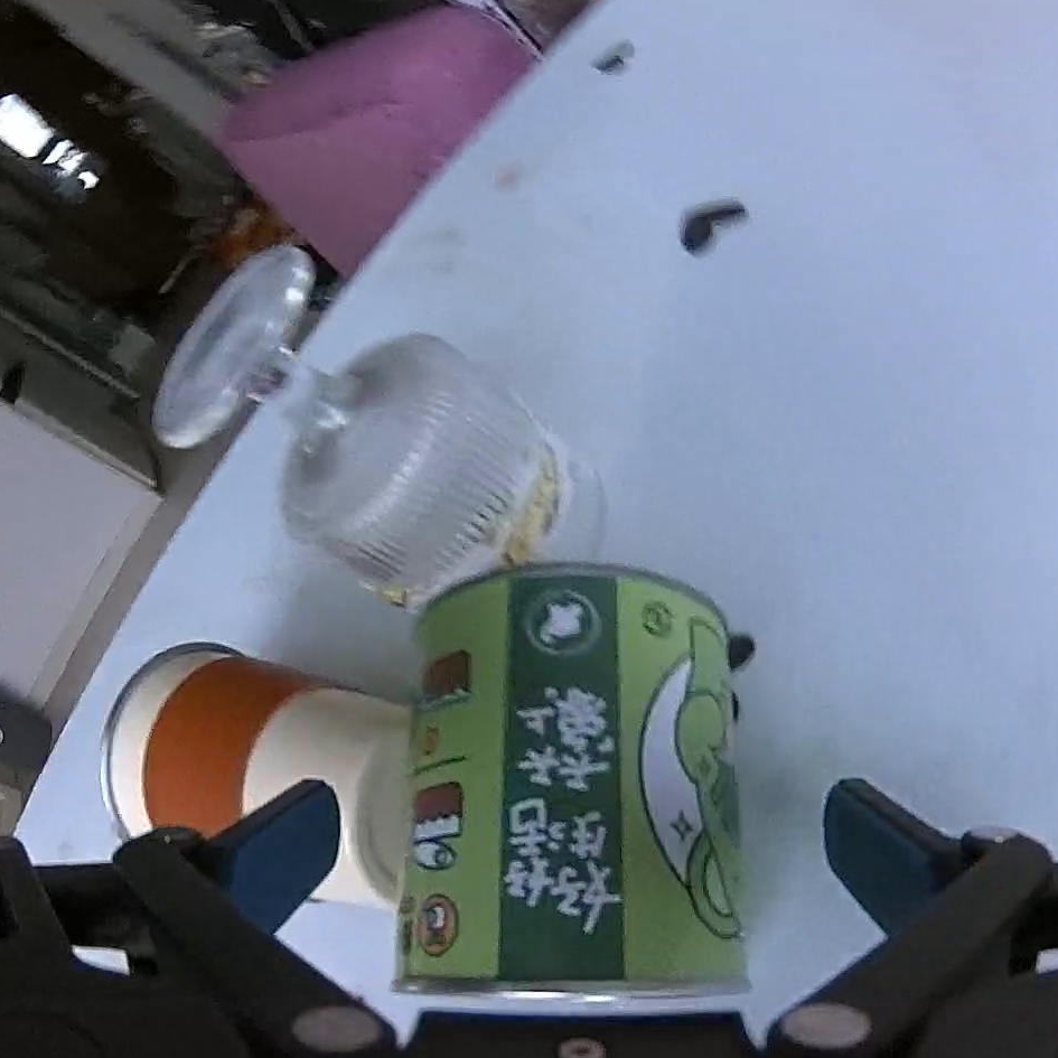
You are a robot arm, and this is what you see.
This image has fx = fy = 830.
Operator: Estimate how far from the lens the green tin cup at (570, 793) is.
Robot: I'd estimate 0.138 meters.
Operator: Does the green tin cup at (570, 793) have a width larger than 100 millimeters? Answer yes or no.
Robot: no
